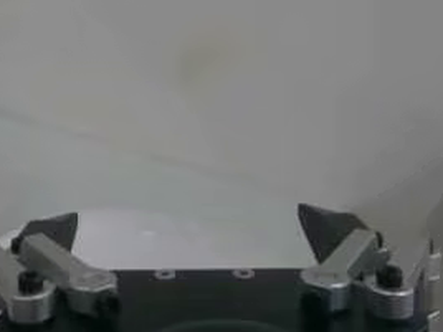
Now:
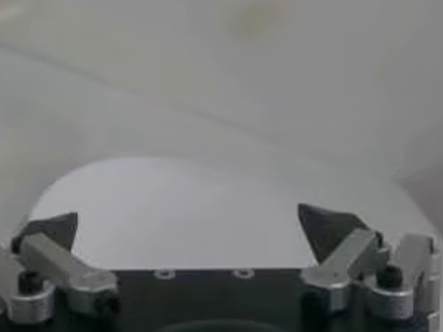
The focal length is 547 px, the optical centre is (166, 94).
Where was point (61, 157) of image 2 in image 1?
[5, 217]
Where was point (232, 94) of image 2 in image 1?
[181, 136]
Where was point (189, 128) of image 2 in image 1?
[138, 173]
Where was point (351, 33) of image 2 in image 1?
[292, 70]
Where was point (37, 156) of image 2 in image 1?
out of view
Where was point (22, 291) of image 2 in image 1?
on the gripper
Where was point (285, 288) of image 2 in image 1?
on the gripper
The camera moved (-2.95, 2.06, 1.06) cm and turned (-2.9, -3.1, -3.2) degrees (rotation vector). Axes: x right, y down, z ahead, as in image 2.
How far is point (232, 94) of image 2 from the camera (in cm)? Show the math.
Same point in image 1: (181, 136)
Lens distortion: small
Without the rotation = (181, 136) rotated by (2.9, 3.1, 3.2) degrees = (209, 110)
Shift in x = 209 - 232 = -23 px
Pixels from centre = 209 - 166 = 43 px
Depth = (focal length · move right - pixels from centre · move ahead) / shift = (547 · (-2.95) - 43 · 1.06) / (-23) = (-1613.65 - 45.58) / (-23) = -1659.23 / (-23) = 72.1 cm
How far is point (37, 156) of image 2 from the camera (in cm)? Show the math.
Same point in image 1: out of view, so can't triangulate
Depth by eye ≈ 47.3 cm
